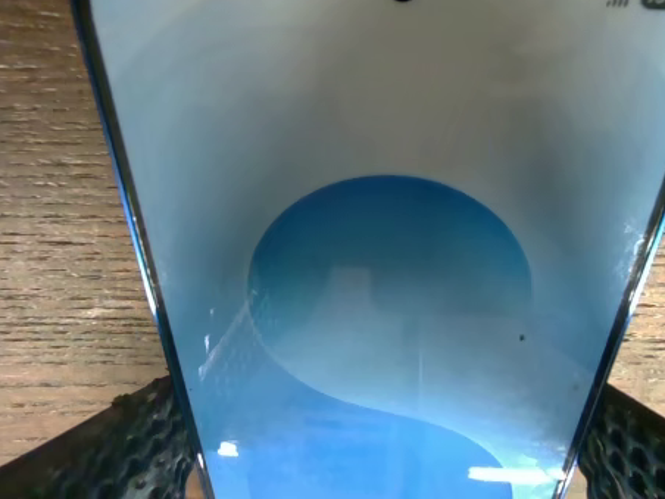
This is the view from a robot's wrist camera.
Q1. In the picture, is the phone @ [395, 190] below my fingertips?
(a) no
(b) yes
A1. a

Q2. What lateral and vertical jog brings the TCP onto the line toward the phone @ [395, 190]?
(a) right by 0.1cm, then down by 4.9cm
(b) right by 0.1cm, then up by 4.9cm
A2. b

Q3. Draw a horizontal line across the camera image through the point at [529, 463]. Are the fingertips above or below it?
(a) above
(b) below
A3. a

